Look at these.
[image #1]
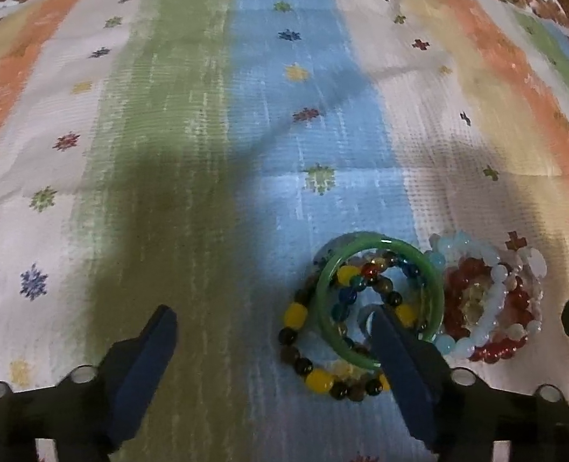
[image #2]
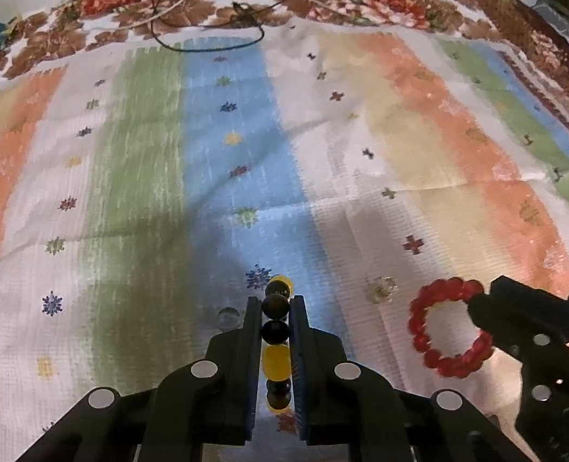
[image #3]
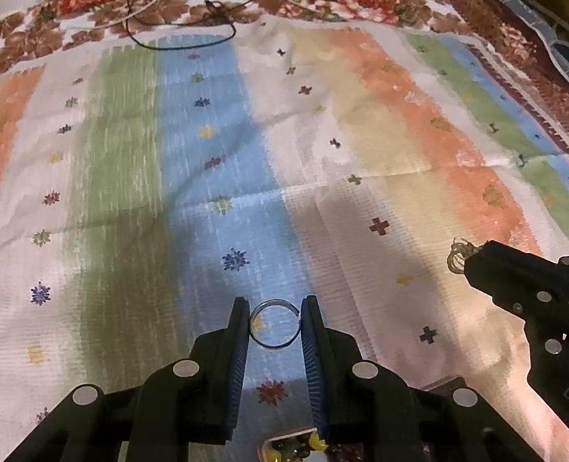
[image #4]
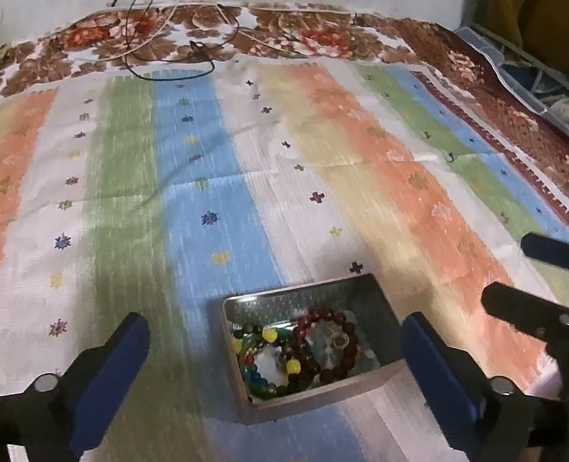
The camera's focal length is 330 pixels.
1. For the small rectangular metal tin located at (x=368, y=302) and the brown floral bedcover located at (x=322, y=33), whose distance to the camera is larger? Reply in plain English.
Depth comparison of the small rectangular metal tin located at (x=368, y=302) and the brown floral bedcover located at (x=322, y=33): the farther is the brown floral bedcover.
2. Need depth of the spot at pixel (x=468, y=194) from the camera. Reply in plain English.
The spot at pixel (x=468, y=194) has a depth from the camera of 51.0 cm.
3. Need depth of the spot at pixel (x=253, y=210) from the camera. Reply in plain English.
The image puts the spot at pixel (x=253, y=210) at a depth of 40.9 cm.
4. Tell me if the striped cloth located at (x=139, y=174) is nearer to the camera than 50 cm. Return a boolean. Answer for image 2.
true
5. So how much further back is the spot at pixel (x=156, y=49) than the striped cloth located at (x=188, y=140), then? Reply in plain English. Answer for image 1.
The spot at pixel (x=156, y=49) is farther from the camera than the striped cloth located at (x=188, y=140) by 4.2 cm.
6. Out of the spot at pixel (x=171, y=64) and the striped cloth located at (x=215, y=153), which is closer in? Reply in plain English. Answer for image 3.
Of the two, the spot at pixel (x=171, y=64) and the striped cloth located at (x=215, y=153), the one nearest the camera is the striped cloth located at (x=215, y=153).
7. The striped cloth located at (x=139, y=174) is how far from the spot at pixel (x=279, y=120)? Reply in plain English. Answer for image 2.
The distance of the spot at pixel (x=279, y=120) from the striped cloth located at (x=139, y=174) is about 17.2 cm.
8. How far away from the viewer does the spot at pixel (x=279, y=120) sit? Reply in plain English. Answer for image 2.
From the look of it, the spot at pixel (x=279, y=120) is 37.7 cm from the camera.
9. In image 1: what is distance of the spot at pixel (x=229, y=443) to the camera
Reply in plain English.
The camera sees the spot at pixel (x=229, y=443) at a depth of 13.9 cm.
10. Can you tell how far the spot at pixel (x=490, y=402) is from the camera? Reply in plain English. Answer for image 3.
The camera depth at the spot at pixel (x=490, y=402) is 22.6 cm.
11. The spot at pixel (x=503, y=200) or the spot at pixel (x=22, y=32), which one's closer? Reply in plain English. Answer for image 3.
Checking the spot at pixel (x=22, y=32) against the spot at pixel (x=503, y=200), the one with less depth is the spot at pixel (x=503, y=200).
